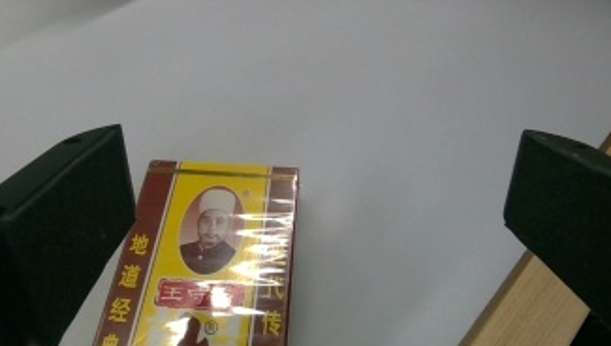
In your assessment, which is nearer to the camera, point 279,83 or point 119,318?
point 119,318

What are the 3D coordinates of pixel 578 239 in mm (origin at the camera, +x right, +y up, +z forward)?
(51, -13, 79)

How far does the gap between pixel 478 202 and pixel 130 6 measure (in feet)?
0.75

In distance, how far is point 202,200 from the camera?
0.485ft

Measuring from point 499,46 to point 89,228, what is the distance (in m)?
0.23

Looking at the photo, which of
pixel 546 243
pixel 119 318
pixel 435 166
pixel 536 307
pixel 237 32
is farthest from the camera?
pixel 237 32

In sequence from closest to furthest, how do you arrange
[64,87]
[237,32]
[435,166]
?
1. [435,166]
2. [64,87]
3. [237,32]

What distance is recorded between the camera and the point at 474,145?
0.640 feet

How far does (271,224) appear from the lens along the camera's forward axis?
14.3cm

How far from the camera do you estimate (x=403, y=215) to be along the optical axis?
0.571 ft

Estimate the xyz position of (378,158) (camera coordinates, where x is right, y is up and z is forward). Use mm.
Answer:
(34, 7, 189)

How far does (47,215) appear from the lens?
67 millimetres

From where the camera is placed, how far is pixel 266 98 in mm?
208

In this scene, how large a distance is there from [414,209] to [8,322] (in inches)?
5.75

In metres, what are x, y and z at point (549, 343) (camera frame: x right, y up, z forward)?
(0.085, -0.059, 0.147)

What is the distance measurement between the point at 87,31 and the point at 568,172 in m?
0.25

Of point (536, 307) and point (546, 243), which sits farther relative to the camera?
point (536, 307)

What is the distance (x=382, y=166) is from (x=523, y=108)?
0.276 feet

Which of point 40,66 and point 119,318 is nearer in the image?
point 119,318

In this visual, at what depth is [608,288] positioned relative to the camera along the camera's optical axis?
74mm

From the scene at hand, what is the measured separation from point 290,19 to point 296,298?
165 millimetres

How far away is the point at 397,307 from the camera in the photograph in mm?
154

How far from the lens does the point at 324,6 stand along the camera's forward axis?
25.0 cm
